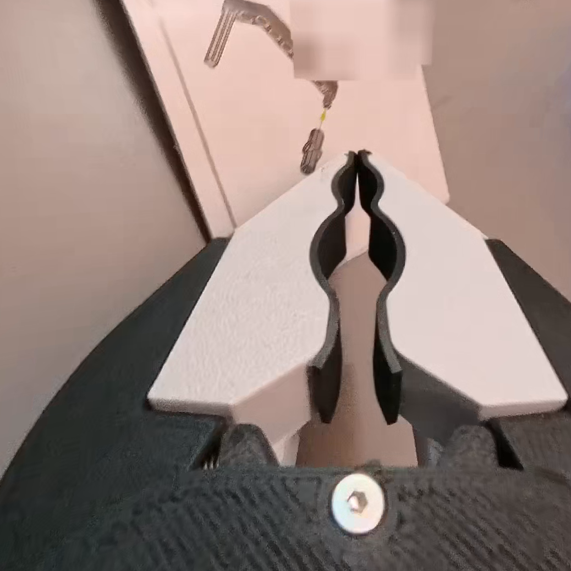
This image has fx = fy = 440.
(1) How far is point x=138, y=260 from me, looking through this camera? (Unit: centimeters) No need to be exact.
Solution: 13cm
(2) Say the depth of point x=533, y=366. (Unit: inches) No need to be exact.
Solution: 3in
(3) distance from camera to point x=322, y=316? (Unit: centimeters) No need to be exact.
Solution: 8cm
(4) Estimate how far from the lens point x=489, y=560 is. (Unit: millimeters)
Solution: 49mm
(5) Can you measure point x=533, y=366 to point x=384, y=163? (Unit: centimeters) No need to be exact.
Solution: 7cm
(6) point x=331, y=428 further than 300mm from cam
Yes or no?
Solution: no
